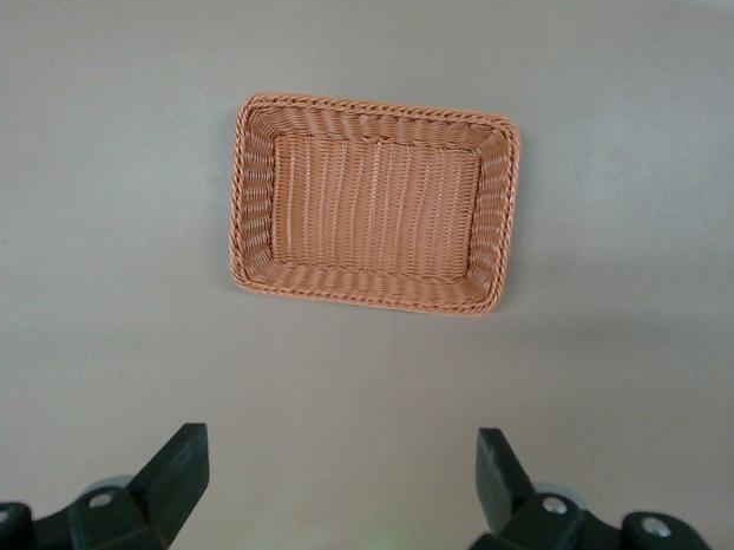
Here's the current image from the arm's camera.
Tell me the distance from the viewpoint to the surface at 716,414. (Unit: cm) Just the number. 63.4
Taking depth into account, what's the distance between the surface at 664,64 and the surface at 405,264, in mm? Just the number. 419
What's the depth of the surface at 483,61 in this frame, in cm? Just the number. 58.9
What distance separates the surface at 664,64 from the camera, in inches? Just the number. 22.7
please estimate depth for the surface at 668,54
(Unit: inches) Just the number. 22.7
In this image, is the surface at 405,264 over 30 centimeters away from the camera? yes
